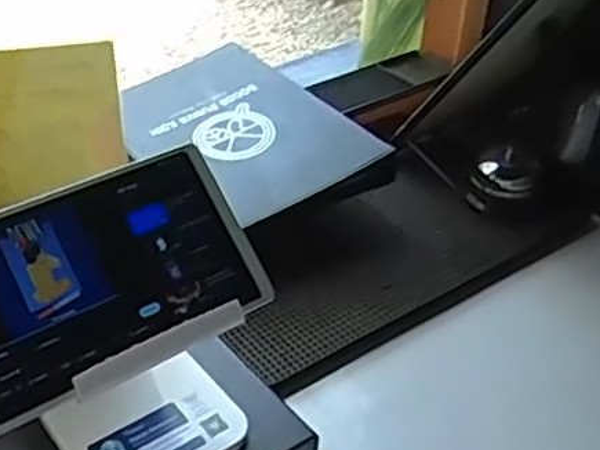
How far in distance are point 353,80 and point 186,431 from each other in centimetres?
67.5

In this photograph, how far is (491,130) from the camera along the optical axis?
100.3 centimetres

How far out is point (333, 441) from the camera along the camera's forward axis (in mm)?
880

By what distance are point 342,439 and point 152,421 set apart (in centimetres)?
37.0

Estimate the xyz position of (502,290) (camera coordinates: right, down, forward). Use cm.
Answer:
(22.9, 7.5, 97.4)

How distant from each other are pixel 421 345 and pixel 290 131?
0.290 metres

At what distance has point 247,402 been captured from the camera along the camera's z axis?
1.923ft

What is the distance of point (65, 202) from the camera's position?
493 mm

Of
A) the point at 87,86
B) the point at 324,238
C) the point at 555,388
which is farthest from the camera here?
the point at 555,388

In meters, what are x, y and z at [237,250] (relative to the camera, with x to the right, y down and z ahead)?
(-0.043, 0.017, 0.544)

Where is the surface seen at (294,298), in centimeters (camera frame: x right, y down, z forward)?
(-0.7, 7.2, 80.3)

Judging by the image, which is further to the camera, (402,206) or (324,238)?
(402,206)

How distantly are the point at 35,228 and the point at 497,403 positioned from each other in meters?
0.627

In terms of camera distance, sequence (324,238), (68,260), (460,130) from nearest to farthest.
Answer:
(68,260)
(324,238)
(460,130)

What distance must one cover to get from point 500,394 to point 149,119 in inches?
19.83

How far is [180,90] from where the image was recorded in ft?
3.185

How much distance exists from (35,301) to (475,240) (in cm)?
61.0

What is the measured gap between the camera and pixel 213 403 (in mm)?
577

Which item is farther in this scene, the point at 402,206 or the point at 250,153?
the point at 402,206

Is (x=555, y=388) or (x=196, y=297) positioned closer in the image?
(x=196, y=297)

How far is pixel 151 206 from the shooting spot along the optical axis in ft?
1.715

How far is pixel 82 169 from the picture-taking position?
0.658 m

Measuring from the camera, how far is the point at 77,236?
1.616 feet
